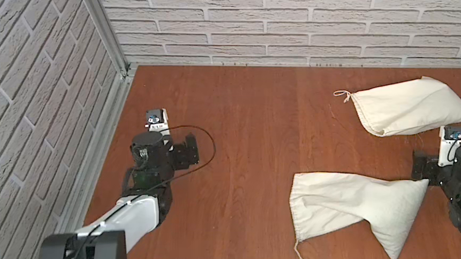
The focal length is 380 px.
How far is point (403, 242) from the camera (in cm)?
84.9
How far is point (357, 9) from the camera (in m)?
1.10
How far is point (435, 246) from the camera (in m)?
0.88
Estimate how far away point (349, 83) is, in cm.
119.6
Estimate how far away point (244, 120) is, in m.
1.10
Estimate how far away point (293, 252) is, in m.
0.85
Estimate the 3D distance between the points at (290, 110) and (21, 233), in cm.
69.8
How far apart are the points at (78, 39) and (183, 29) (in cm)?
28.2
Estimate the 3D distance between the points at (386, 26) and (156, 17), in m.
0.68
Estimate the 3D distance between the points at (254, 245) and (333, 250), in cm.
18.1
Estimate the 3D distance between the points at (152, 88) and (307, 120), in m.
0.49
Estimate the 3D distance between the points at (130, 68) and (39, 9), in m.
0.42
